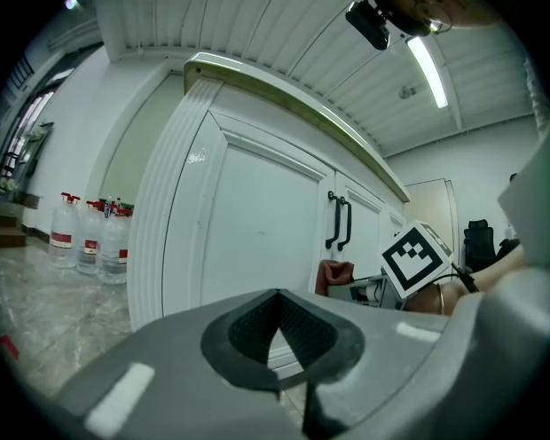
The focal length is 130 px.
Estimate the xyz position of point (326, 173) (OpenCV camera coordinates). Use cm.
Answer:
(11.4, -10.5, 28.0)

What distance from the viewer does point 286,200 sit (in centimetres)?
23.0

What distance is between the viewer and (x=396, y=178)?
17.48 inches

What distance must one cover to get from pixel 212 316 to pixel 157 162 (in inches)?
7.67

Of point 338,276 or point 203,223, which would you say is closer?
point 203,223

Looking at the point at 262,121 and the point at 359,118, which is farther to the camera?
the point at 359,118

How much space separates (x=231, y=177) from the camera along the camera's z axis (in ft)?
0.62

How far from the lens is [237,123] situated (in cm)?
19.3

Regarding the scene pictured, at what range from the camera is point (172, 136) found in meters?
0.15

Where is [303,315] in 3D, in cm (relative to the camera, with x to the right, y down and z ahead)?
(1.8, 6.1, 7.3)

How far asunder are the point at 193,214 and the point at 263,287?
14.8 cm

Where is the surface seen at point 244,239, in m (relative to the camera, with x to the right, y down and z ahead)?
(-0.045, 0.029, 0.190)

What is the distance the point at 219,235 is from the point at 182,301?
0.340 ft

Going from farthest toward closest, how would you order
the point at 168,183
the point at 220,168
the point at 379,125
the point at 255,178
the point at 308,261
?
the point at 379,125
the point at 308,261
the point at 255,178
the point at 220,168
the point at 168,183

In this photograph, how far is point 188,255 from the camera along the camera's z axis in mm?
150

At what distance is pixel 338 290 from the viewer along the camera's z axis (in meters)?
0.19

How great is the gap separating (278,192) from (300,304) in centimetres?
17.9

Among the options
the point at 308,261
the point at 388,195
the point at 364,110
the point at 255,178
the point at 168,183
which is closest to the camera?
the point at 168,183

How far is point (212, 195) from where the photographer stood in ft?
0.56

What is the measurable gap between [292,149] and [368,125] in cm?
304.8

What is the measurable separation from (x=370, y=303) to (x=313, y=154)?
0.29 m

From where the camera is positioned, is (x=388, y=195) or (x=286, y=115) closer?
(x=286, y=115)

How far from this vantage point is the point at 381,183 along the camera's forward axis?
424 millimetres
